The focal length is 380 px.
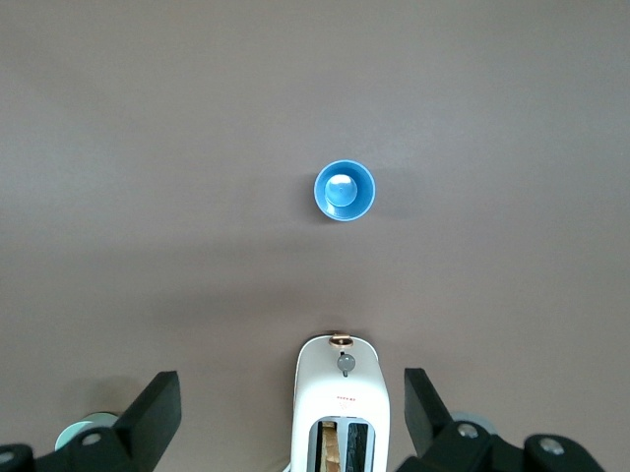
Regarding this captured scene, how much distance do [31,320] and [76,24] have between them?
50.5cm

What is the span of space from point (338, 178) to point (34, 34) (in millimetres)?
534

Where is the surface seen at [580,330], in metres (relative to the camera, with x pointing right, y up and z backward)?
(0.454, -0.162, -0.652)

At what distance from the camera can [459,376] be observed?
0.67 m

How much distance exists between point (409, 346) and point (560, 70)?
51.1 centimetres

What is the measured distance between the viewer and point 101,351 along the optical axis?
673 millimetres

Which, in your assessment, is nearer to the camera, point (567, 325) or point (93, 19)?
point (93, 19)

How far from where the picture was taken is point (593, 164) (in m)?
0.61

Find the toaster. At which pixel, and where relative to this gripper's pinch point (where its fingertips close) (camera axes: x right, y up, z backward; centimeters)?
[342, 403], offset (4.3, -15.9, -33.6)

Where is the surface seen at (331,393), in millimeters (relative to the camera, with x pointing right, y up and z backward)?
(18, -206, -501)

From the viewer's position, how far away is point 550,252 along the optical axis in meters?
0.63

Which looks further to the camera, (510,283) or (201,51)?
(510,283)

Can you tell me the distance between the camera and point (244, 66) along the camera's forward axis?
60.2 centimetres

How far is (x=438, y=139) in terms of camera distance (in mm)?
613

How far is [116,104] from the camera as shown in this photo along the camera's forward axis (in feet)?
2.01

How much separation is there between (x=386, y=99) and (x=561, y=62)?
28.0 centimetres

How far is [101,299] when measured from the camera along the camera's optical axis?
0.66 metres
